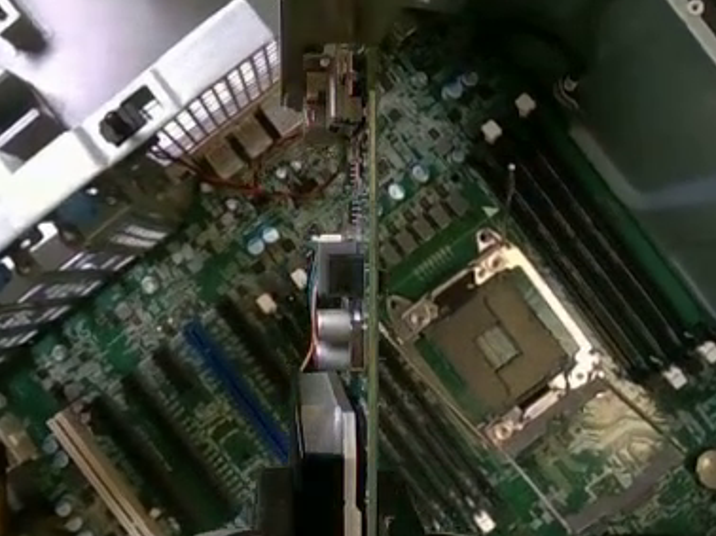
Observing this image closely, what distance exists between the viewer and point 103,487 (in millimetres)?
353

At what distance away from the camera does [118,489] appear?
355 millimetres

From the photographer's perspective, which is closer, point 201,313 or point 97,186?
point 97,186

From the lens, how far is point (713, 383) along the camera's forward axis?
38.4 cm

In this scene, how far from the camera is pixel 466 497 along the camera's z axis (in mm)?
374

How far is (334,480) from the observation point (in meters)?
0.139

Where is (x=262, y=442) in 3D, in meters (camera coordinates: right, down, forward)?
(-0.048, 0.088, 0.371)

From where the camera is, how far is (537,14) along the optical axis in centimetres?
32.6

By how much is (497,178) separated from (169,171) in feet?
0.526

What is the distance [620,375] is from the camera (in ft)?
1.246

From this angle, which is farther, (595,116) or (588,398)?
(588,398)

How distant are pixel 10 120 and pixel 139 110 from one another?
0.175 m

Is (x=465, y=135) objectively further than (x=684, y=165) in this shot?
Yes

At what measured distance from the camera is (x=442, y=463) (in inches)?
14.72

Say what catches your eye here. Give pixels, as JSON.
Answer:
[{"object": "gpu", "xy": [340, 400]}]

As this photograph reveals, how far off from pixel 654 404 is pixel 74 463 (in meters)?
0.291

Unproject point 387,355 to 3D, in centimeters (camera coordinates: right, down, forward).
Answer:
(1.4, 4.3, 37.4)

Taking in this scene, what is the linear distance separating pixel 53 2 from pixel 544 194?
0.895 feet
